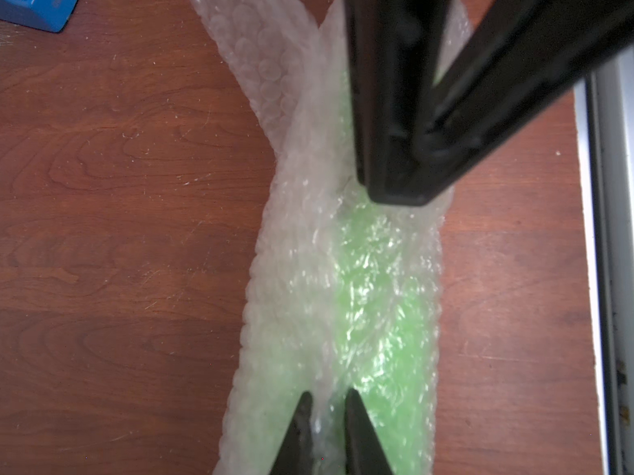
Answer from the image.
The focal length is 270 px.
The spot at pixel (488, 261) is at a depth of 16.1 cm.
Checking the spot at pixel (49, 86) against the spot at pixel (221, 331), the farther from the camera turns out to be the spot at pixel (49, 86).
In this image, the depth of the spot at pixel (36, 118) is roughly 25.8 cm.
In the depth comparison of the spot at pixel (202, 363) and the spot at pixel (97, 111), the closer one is the spot at pixel (202, 363).
